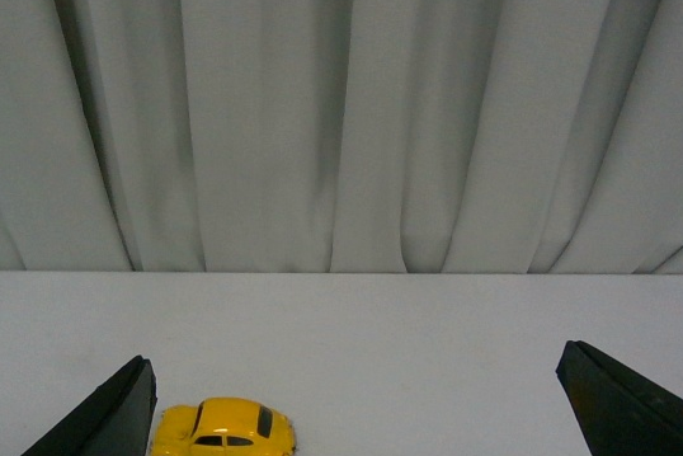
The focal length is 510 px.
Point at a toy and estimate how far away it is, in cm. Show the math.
Pixel: (225, 433)
Edge pixels: (157, 433), (294, 436)
Size in the image = sqrt((294 - 157)^2 + (436 - 433)^2) = 137 px
Actual size: about 10.3 cm
Depth = focal length * actual size / size in the image = 510 * 10.3 / 137 = 38.3 cm
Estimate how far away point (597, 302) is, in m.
0.547
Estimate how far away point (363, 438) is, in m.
0.404
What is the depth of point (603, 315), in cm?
52.9
